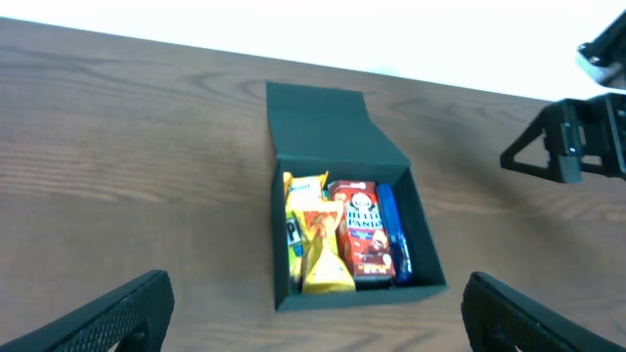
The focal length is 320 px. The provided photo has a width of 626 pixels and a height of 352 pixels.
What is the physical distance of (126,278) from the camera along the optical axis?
14.71 inches

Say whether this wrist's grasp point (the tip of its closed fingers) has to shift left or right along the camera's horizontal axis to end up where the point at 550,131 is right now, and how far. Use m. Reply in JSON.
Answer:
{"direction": "right", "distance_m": 0.199}

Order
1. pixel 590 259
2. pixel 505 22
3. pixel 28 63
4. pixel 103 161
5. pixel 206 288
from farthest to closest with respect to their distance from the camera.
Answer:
1. pixel 505 22
2. pixel 590 259
3. pixel 28 63
4. pixel 103 161
5. pixel 206 288

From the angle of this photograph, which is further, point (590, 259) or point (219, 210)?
point (590, 259)

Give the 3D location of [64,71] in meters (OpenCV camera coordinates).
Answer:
(-0.414, -0.172, 0.516)

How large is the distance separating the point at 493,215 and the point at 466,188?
0.066m

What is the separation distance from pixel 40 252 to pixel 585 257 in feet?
2.716

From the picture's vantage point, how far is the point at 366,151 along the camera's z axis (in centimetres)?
48.7

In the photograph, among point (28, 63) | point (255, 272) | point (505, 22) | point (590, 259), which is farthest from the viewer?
point (505, 22)

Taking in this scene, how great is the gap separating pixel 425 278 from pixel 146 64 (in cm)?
58.3

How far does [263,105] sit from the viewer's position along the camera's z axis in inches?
22.90

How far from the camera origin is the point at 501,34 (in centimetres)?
68.9

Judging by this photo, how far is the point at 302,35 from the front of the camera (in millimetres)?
642

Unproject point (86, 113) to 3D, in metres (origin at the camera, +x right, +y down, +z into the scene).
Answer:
(-0.351, -0.096, 0.482)

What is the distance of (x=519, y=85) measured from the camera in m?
0.808

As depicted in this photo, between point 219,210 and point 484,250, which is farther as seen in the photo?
point 484,250

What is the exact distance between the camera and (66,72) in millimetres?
516

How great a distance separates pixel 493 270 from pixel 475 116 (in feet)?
1.197

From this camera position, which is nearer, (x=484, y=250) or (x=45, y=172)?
(x=45, y=172)

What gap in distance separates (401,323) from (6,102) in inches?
25.46

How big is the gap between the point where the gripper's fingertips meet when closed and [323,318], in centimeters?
33.9

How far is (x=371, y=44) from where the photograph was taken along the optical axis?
2.214ft

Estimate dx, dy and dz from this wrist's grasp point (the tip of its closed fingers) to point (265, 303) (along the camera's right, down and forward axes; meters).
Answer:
(-0.061, 0.125, 0.300)

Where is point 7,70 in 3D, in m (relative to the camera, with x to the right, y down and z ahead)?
(-0.482, -0.165, 0.492)

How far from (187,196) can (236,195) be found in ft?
0.222

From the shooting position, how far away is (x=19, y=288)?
1.126 feet

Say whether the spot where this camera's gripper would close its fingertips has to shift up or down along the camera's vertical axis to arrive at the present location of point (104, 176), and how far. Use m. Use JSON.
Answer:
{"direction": "up", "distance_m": 0.034}
